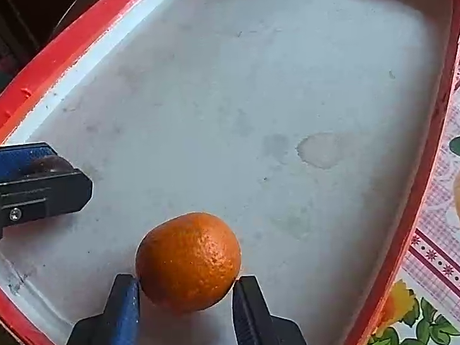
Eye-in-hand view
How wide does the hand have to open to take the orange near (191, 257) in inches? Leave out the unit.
1.3
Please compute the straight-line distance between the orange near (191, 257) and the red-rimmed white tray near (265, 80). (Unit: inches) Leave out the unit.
4.7
